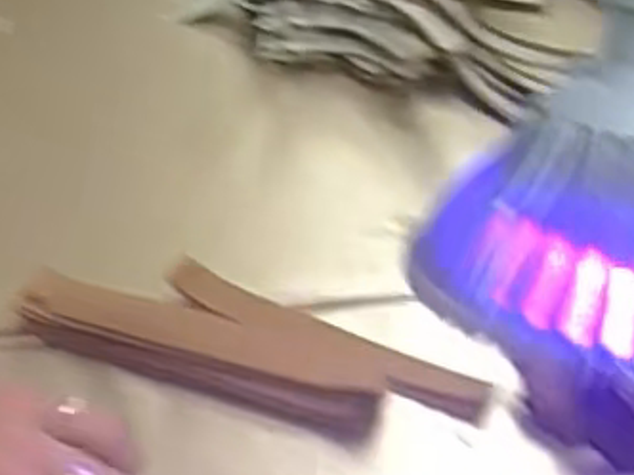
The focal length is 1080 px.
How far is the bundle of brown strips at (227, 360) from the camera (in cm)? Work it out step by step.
Edges: (33, 277), (482, 422)
Actual size ≈ 22.4 cm
Apparent size = √((482 − 33)² + (422 − 277)²) = 472 px
Distance from the camera = focal length × actual size ÷ apparent size = 1080 × 22.4 ÷ 472 = 51.3 cm
